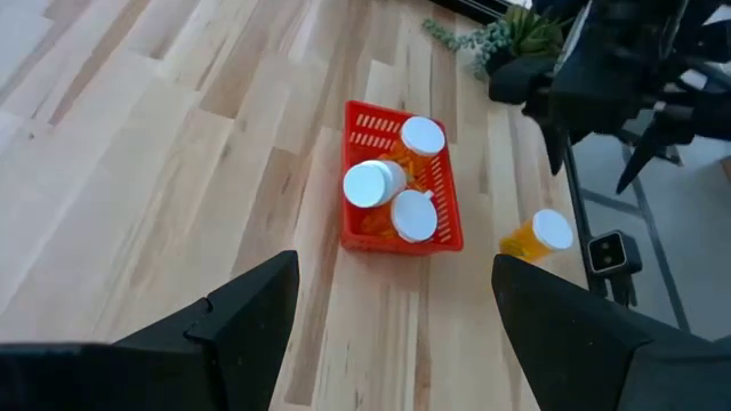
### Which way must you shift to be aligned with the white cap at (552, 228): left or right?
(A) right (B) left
A

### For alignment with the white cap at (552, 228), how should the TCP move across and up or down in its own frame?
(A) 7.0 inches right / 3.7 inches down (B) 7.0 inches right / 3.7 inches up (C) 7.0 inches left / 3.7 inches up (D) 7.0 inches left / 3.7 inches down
A

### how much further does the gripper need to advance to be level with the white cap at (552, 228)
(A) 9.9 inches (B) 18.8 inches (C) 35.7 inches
A

